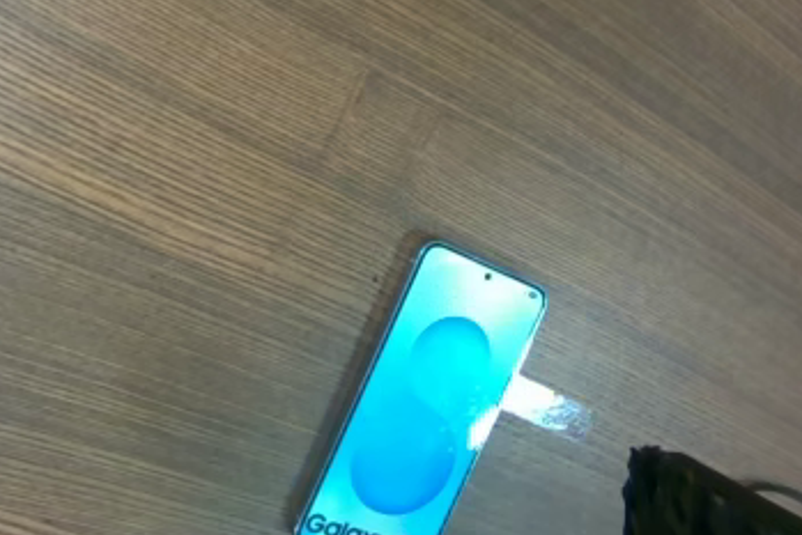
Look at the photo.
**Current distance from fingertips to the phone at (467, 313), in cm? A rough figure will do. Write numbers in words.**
Twenty-five centimetres

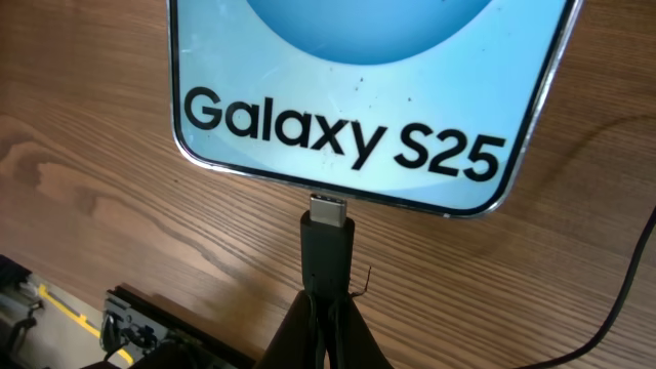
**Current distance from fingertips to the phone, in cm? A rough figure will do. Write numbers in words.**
Six centimetres

